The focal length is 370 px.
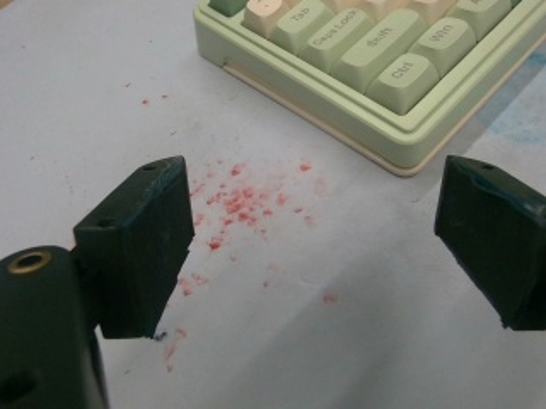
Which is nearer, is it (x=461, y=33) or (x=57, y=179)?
(x=461, y=33)

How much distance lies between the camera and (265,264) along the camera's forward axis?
0.143 meters

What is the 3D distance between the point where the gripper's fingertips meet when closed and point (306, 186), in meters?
0.048

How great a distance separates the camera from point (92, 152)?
0.204 m

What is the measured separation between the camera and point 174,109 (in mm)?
203

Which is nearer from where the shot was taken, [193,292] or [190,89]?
[193,292]

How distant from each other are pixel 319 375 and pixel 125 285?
0.072 m

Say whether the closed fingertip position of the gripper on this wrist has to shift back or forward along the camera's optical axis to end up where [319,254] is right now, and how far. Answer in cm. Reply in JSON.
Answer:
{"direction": "forward", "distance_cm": 3.1}

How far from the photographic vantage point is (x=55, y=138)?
0.220 meters

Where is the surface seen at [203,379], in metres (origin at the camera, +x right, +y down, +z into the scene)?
(-0.024, 0.060, 0.129)

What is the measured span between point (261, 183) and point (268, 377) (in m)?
0.078

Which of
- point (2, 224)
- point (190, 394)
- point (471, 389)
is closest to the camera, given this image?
point (471, 389)

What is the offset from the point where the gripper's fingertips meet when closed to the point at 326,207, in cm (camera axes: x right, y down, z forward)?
(1.0, 0.5, 4.1)

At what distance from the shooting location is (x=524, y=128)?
0.139m

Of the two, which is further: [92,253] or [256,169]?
[256,169]

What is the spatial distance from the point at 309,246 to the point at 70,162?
0.471 feet

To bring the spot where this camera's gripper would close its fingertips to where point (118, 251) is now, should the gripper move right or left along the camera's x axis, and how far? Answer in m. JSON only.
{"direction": "left", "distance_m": 0.042}

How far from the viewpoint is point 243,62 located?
184 mm

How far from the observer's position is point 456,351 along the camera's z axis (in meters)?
0.110

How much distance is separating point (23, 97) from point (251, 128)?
6.79 inches

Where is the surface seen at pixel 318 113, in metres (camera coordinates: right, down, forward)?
(0.020, -0.040, 0.161)

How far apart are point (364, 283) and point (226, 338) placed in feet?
0.174

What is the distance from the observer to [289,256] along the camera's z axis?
0.465 feet

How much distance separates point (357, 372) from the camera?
115mm

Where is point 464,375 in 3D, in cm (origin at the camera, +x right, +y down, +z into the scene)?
(5.7, 5.1, 10.6)

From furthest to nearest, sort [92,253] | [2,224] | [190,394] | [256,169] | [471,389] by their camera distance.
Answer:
[2,224] → [256,169] → [190,394] → [471,389] → [92,253]

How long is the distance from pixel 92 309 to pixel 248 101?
138 mm
